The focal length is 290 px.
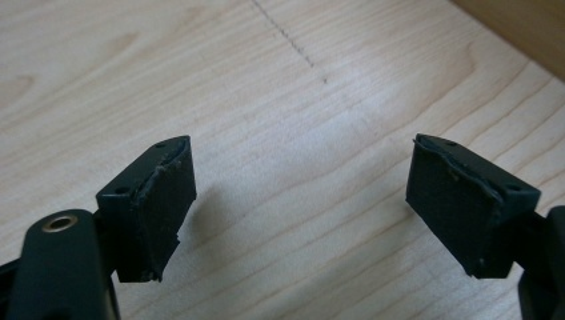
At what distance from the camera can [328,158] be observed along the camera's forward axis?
0.366 ft

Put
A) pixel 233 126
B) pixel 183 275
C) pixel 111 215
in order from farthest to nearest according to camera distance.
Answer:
pixel 233 126, pixel 183 275, pixel 111 215

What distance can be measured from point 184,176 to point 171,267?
3.4 centimetres

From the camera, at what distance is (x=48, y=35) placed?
14.3 centimetres

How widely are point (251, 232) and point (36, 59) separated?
0.13m

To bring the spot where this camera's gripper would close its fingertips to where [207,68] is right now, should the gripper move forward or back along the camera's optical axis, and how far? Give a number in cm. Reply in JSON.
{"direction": "forward", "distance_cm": 2.0}

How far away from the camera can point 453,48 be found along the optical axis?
13.6cm

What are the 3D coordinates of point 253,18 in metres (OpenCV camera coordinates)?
(-0.015, -0.072, 0.146)

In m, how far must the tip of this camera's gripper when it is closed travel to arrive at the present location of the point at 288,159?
0.008

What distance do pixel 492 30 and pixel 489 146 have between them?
2.62 inches

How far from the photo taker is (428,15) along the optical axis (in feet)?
0.48

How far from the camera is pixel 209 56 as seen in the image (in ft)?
0.44

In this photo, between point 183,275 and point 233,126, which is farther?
point 233,126

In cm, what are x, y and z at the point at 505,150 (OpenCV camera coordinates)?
(8.7, -0.4, 11.2)

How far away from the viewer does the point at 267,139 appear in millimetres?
115

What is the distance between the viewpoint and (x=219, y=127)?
4.65 inches

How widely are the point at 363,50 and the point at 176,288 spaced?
0.412ft

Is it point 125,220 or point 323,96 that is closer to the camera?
point 125,220

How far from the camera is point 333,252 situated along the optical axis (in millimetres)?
96

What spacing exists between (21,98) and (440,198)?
168 millimetres

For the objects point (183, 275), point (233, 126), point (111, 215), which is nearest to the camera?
point (111, 215)

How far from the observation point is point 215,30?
14.3 centimetres

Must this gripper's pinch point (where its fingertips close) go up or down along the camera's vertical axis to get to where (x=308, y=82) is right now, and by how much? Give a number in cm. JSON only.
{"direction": "up", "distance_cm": 3.7}

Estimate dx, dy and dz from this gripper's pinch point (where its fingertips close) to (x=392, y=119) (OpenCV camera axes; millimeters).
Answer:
(35, -19, 7)

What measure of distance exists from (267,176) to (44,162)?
0.287 feet

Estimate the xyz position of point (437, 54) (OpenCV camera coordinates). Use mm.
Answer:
(72, -50, 134)

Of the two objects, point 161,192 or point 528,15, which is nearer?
point 161,192
